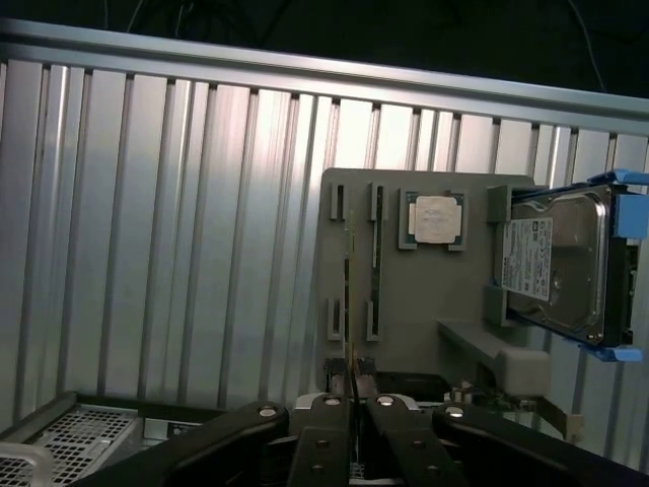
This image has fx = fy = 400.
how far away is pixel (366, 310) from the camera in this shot 38.1 cm
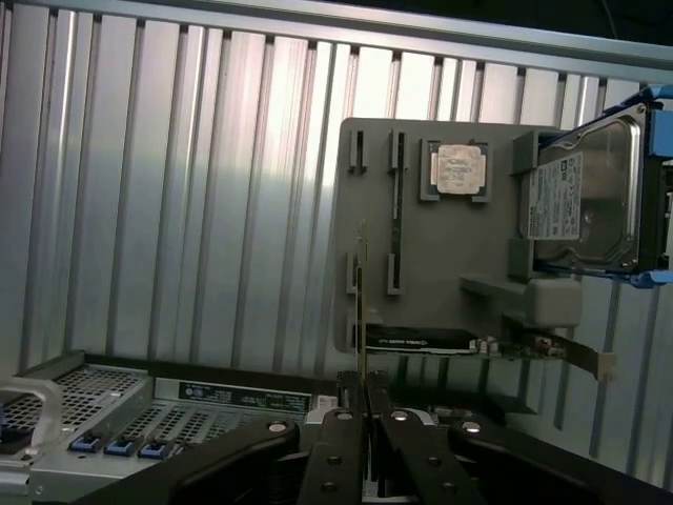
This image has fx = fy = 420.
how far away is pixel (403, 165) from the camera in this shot 36.0 cm
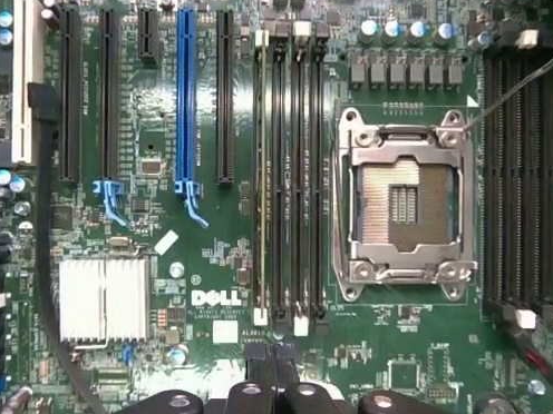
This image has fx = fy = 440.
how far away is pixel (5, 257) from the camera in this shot 21.8 cm
